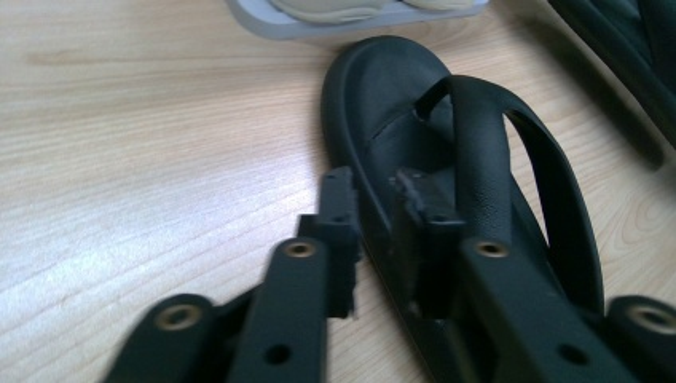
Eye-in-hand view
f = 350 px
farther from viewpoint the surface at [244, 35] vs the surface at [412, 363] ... the surface at [244, 35]
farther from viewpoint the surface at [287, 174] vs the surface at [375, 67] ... the surface at [375, 67]
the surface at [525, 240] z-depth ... 8 in
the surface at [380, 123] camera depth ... 8 in
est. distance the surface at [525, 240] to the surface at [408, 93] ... 4 in
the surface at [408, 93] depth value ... 8 in
